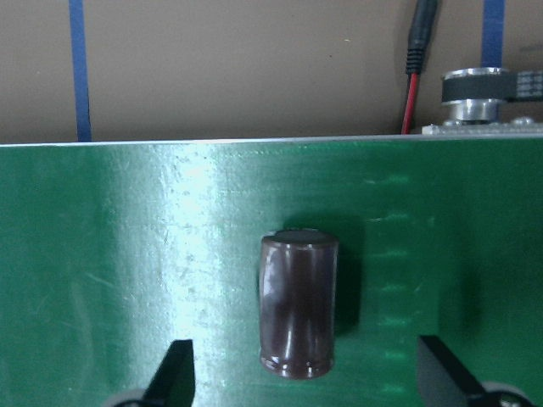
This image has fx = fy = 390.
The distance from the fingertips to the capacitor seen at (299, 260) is 4.0 cm.
